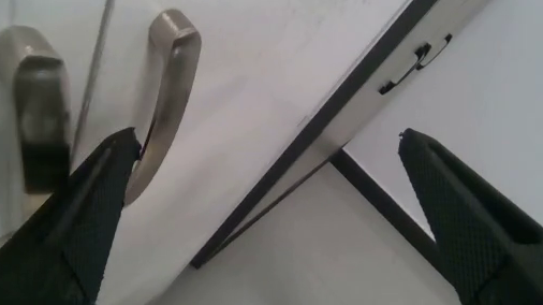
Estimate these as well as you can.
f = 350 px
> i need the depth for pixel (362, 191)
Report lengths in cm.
126 cm.
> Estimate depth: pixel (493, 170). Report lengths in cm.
Roughly 102 cm.
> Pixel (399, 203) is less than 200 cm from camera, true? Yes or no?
yes
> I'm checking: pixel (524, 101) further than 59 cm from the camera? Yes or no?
yes
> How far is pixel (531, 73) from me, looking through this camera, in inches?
35 in.
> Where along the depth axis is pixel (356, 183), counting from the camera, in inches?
Close to 49 in.
